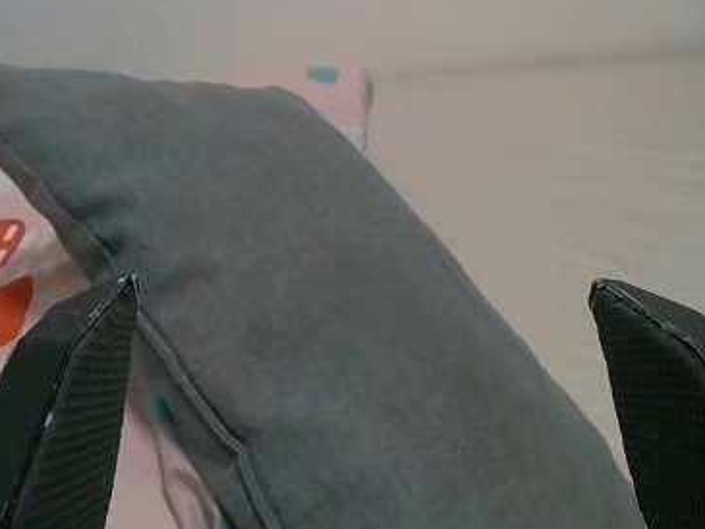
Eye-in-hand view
what is distance of pixel (337,282) to the camera
Answer in inches.
Answer: Looks like 14.6 inches.
what is distance of pixel (286,373) to the camera
Answer in inches.
Answer: Looks like 13.4 inches.
what is distance of pixel (599,473) to the camera
Answer in inches.
Answer: Looks like 16.8 inches.
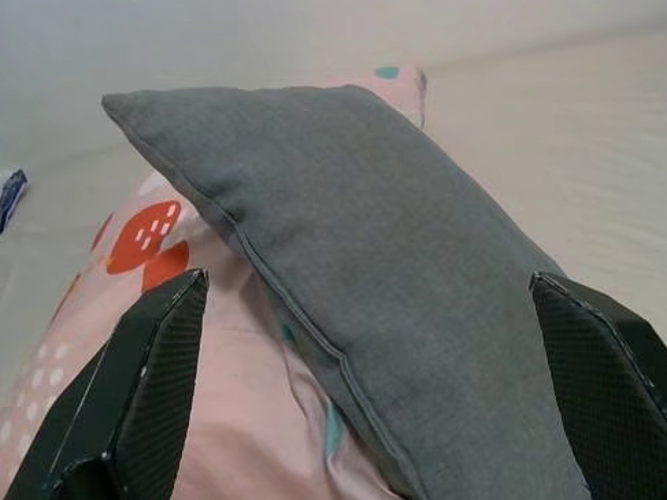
what is distance of pixel (417,269) to the camera
Answer in inches.
Answer: Looks like 13.2 inches.
what is distance of pixel (355,213) to the camera
Answer in inches.
Answer: Looks like 13.5 inches.
what is distance of pixel (214,385) to the camera
Answer in inches.
Answer: Looks like 15.3 inches.
